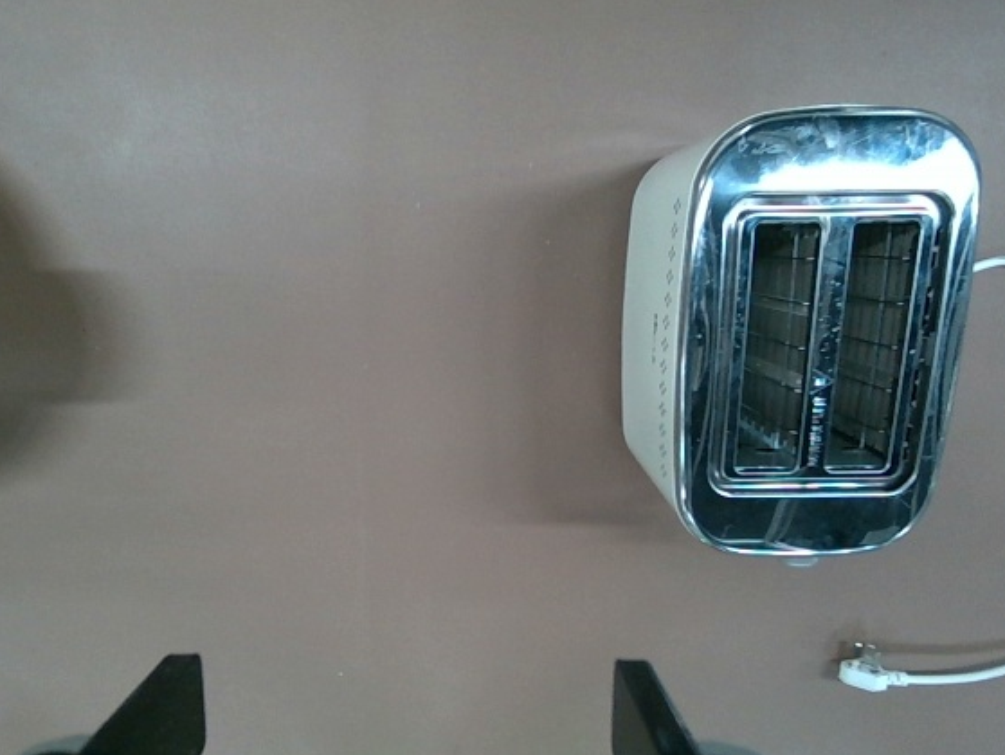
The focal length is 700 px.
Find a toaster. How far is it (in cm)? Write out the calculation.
Location: (802, 245)
Endpoints: (778, 553), (811, 109)
Size in pixels = √((811 − 778)² + (553 − 109)²) = 445 px
True size ≈ 24.4 cm
Depth = focal length × true size / size in pixels = 700 × 24.4 / 445 = 38.4 cm
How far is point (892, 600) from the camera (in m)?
0.61
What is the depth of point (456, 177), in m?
0.53
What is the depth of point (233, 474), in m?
0.59
